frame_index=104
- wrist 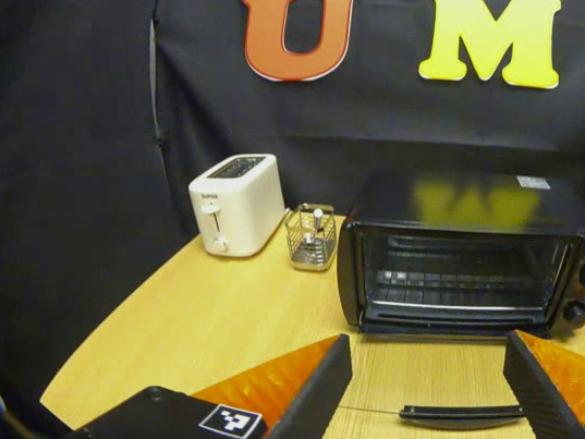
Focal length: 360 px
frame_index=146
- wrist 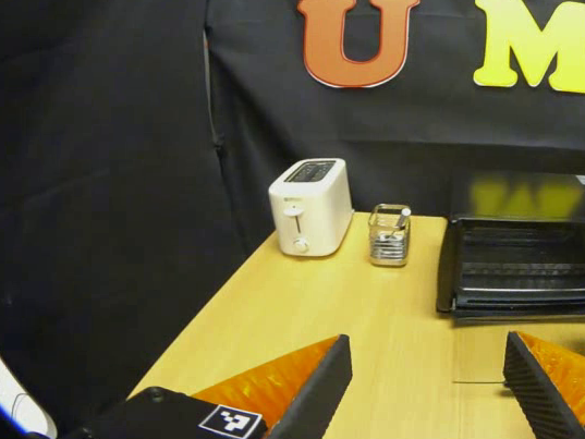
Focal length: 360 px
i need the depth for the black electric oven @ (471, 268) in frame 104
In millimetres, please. 442mm
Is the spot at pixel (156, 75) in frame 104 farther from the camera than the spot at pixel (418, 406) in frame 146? yes
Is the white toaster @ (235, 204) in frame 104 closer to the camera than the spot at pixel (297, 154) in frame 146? yes
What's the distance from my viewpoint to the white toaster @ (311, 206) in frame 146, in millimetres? 622mm
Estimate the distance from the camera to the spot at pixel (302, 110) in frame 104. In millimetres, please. 796mm
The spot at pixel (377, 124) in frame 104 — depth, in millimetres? 751mm
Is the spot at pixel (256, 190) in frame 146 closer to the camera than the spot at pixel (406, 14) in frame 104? no
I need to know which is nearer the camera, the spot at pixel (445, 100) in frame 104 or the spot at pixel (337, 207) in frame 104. the spot at pixel (445, 100) in frame 104
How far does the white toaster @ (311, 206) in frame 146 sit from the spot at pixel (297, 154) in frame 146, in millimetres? 325mm
